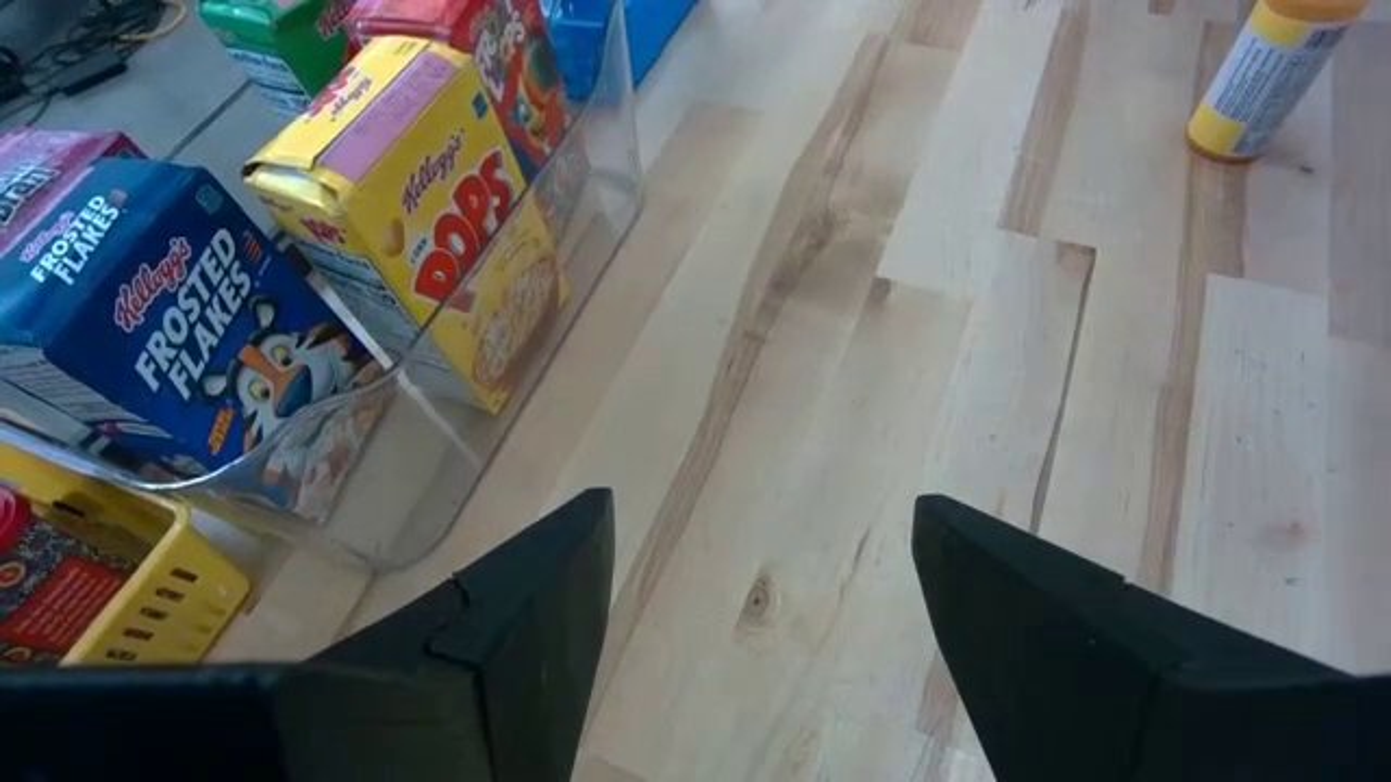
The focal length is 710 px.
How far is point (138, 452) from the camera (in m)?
0.23
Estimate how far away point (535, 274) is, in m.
0.30
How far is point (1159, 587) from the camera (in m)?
0.24
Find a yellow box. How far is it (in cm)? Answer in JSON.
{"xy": [387, 183], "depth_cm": 21.0}
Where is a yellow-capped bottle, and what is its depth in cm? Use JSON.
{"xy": [1292, 33], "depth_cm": 28.0}
